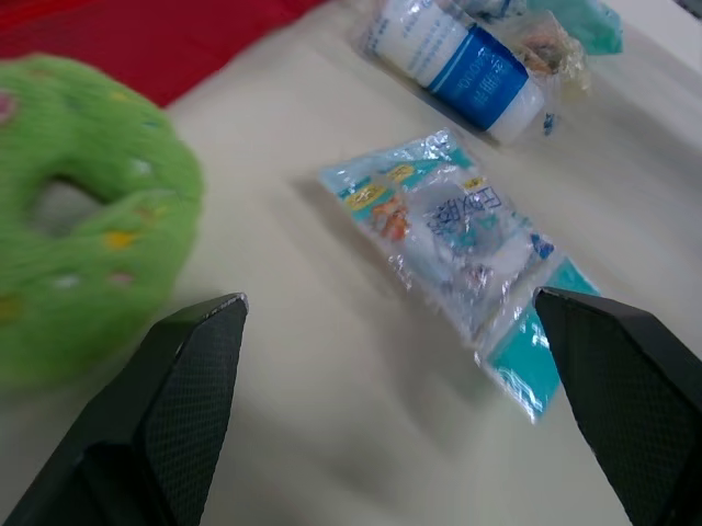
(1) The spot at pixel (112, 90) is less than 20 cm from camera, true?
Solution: yes
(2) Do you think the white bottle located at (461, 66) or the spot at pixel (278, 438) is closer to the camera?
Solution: The spot at pixel (278, 438), it seems.
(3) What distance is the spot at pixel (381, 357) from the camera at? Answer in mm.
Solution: Depth: 120 mm.
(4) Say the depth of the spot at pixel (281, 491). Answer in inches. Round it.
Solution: Looks like 4 in.
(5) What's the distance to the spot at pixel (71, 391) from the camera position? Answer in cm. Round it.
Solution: Roughly 9 cm from the viewpoint.
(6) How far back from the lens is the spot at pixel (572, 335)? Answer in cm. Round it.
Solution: That's 9 cm.
